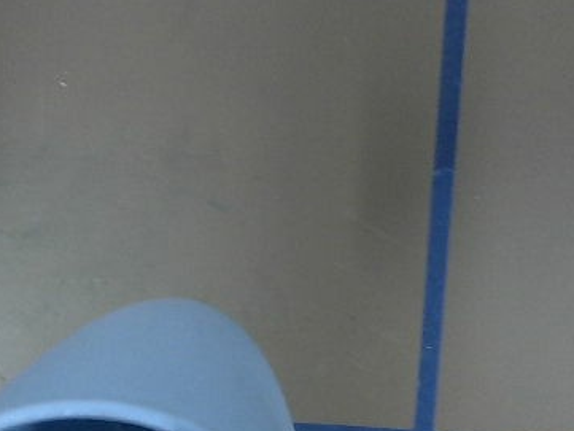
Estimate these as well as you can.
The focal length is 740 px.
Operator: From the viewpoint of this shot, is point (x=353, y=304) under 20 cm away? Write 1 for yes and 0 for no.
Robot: 0
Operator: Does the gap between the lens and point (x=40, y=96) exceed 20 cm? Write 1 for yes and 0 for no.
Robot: 1
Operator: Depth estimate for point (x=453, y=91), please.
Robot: 35.4 cm
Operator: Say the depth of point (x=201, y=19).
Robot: 34.9 cm
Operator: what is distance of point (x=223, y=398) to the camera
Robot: 14.9 cm
